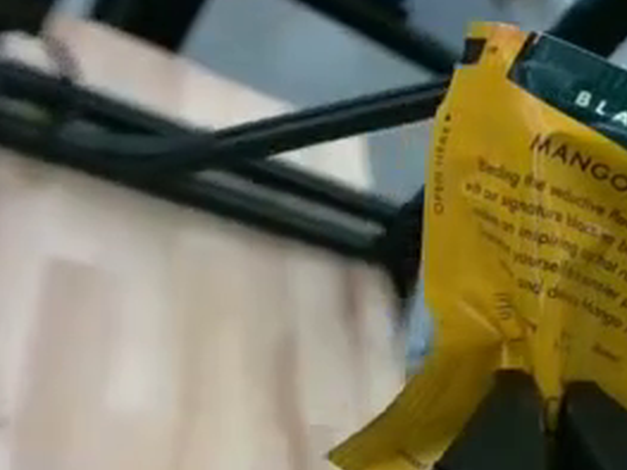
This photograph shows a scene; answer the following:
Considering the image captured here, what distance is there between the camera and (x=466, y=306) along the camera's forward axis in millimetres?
108

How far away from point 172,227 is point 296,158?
0.158 metres

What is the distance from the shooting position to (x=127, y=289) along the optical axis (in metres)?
0.555

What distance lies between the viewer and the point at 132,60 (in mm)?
705

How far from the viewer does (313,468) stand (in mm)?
528

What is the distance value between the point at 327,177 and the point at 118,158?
0.190 m

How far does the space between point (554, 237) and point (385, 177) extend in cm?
64.7

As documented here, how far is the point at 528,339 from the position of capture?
10.3 centimetres

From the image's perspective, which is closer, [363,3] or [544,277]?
[544,277]

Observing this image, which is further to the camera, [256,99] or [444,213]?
[256,99]

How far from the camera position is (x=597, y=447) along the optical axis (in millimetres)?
76

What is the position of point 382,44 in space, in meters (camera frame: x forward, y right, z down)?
(0.914, 0.083, -0.221)

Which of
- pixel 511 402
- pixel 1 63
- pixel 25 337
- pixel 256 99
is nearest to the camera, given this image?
pixel 511 402

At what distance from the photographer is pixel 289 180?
2.244 feet

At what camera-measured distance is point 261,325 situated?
0.589m

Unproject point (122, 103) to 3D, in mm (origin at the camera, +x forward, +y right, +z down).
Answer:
(637, -139, -98)

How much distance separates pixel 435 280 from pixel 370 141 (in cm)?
69.0

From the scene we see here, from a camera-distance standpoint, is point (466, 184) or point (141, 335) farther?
point (141, 335)

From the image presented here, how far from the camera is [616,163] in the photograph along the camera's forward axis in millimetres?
98

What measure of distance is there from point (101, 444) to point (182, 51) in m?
0.571

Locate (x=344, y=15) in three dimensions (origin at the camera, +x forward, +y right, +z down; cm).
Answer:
(89.3, 3.9, -24.5)

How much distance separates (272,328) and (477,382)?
0.493 m

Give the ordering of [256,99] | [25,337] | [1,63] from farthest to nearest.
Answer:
[256,99], [1,63], [25,337]
